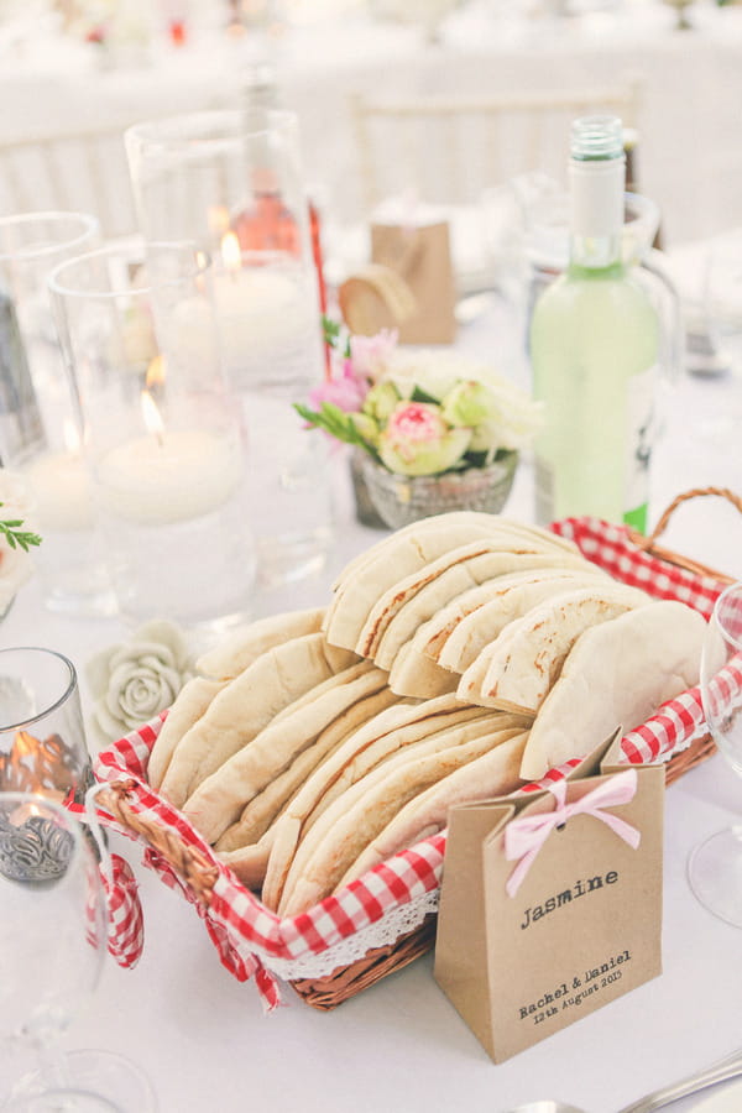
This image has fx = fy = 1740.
Input: Checking: how far is the green wine bottle seen at 596,350 from my camera right now? Use millimeters. A rough figure will do. Don't use digits.
Output: One thousand two hundred sixty-two millimetres
Input: the depth at the flower arrangement seen at 418,405? Use millimeters. A rough figure will do. Don't use digits.
Output: One thousand two hundred sixty-five millimetres
Input: Give the depth of the pitta bread seen at 414,559 relative to the camera. Use millimeters. A rough figure will do. Don't use digits.
Output: One thousand one hundred four millimetres
Input: Report the depth value at the red gingham fabric liner seen at 422,860. Use millimeters. A rough figure will do. Don't use digits.
Output: Nine hundred fifty-five millimetres
